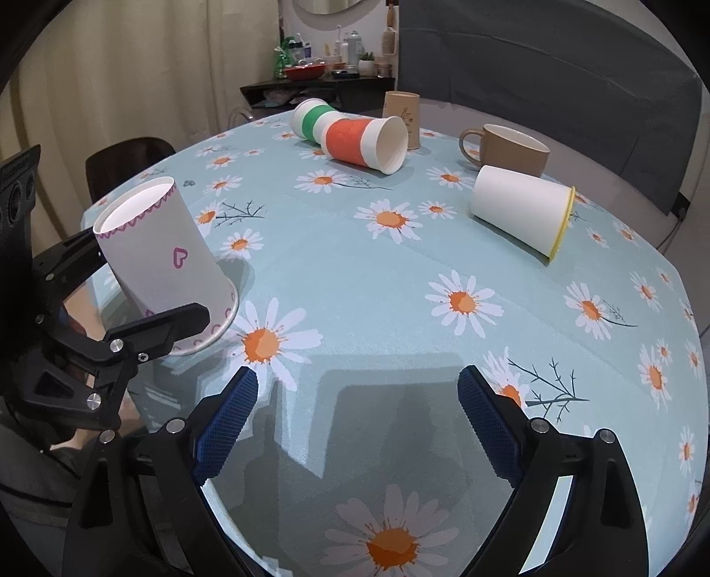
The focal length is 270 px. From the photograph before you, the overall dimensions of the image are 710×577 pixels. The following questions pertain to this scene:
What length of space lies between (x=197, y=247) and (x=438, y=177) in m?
0.28

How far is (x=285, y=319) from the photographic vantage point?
166 mm

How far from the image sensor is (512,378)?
0.14 m

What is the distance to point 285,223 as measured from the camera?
235mm

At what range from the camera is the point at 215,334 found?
15.4 cm

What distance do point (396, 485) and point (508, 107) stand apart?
1046 millimetres

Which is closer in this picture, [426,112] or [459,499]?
[459,499]

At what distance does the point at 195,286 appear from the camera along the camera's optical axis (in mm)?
131

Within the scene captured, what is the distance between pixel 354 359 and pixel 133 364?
0.12 m

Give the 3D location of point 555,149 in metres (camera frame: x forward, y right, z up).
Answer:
(0.635, 0.681, 0.493)

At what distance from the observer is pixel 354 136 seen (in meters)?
0.27

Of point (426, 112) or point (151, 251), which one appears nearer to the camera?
point (151, 251)

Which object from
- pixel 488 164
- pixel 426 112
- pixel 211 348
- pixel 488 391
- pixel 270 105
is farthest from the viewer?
pixel 270 105

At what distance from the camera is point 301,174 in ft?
1.00

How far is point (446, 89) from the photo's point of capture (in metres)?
0.76

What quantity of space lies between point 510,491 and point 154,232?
216 mm

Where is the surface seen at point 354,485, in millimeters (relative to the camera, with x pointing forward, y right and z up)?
(105, 0, -88)

